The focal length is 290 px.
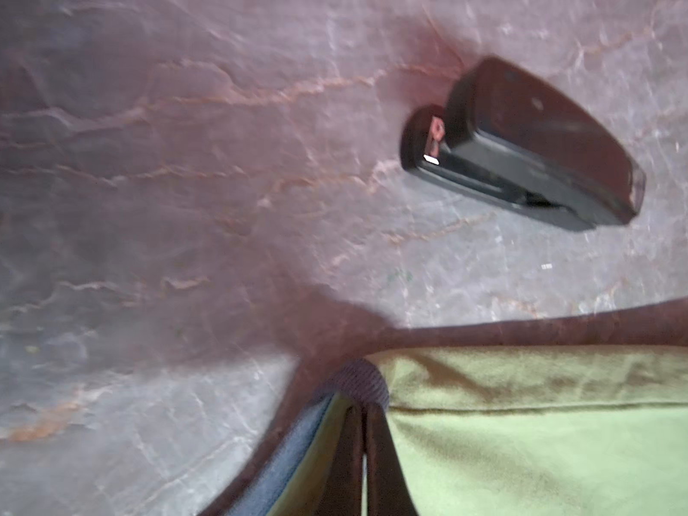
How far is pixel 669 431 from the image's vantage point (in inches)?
5.76

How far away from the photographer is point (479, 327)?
0.466ft

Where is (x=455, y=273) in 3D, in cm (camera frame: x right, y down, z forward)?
(5.6, 0.7, 14.0)

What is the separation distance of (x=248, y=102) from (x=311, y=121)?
0.027 metres

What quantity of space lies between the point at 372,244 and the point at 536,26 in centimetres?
14.0

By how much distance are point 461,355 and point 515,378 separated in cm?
3.0

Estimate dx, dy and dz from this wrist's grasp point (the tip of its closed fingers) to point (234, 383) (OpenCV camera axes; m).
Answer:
(-0.051, -0.001, 0.031)

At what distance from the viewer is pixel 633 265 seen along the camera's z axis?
0.515ft

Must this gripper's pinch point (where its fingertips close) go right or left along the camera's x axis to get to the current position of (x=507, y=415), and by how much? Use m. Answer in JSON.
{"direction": "right", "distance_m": 0.072}

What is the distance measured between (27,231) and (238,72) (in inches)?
3.75

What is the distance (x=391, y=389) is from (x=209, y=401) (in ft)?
0.250

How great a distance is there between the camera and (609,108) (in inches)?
6.01

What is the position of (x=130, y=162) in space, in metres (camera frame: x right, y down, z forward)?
(-0.082, -0.035, 0.118)

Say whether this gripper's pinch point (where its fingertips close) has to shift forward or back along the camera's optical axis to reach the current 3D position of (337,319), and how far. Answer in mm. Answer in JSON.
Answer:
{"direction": "forward", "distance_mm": 37}

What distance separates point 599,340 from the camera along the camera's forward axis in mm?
153

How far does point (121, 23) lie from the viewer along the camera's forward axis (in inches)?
4.60

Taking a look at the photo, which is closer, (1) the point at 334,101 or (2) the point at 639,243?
(1) the point at 334,101

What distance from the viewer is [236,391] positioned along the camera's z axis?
12.5 centimetres

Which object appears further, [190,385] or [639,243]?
[639,243]

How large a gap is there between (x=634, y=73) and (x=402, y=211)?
6.39 inches

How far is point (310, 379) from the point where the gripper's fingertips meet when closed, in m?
0.041

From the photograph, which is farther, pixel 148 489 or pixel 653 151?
pixel 653 151

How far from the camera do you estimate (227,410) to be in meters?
0.125

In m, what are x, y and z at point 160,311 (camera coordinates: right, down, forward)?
(-0.072, 0.020, 0.121)

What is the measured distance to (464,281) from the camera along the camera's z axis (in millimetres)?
141
